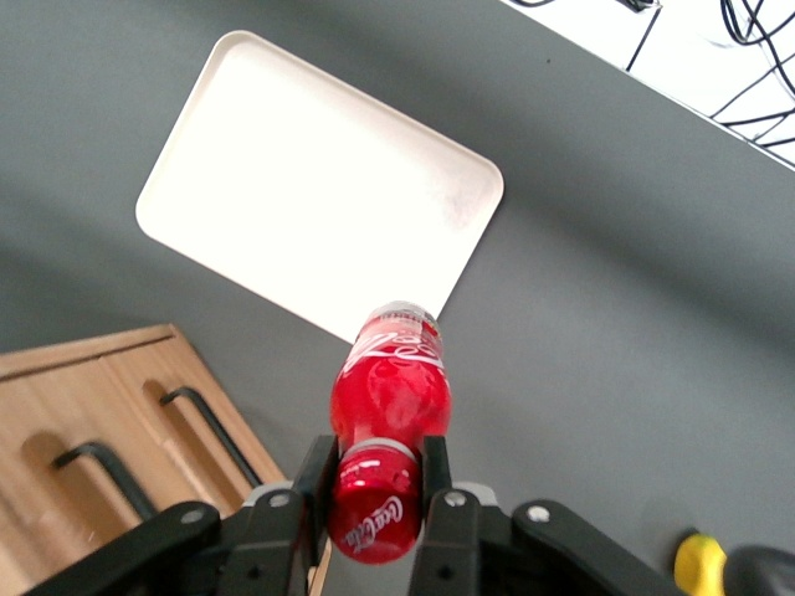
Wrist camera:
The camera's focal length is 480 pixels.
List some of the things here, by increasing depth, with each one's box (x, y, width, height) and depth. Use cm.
wooden cabinet: [0, 325, 284, 269]; 40.6 cm
white tray: [137, 31, 366, 310]; 57.0 cm

